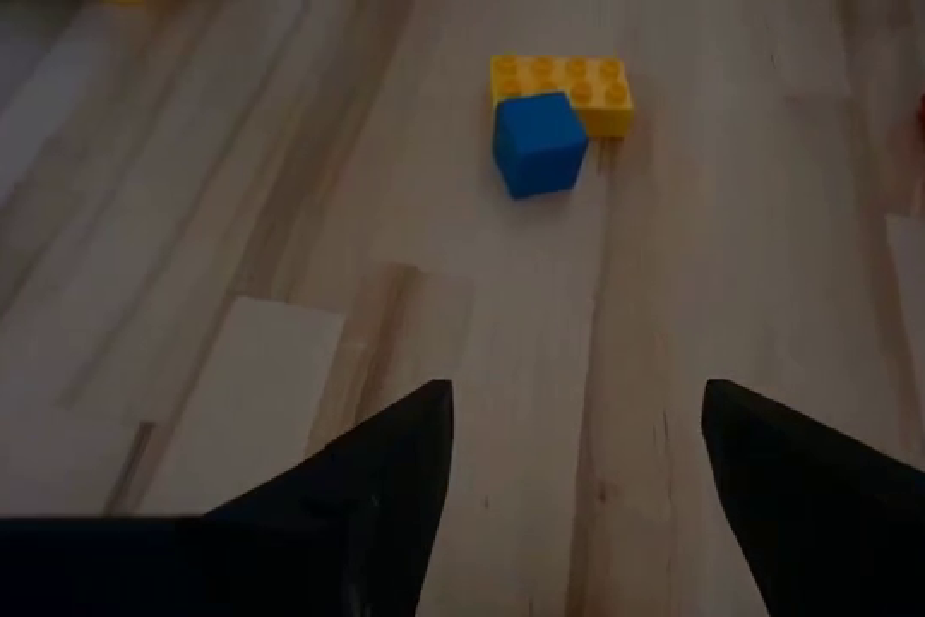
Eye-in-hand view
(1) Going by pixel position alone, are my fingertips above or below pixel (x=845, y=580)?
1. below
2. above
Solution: 2
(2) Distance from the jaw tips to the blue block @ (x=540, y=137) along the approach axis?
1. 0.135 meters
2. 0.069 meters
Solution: 1
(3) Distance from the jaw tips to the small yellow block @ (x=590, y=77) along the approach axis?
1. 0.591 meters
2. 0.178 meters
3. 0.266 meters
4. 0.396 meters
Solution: 2
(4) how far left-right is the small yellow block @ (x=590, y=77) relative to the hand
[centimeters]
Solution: Right 1.4 centimeters
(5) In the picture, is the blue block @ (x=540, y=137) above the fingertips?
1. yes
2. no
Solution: 1
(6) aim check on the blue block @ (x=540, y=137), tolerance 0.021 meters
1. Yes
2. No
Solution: 2
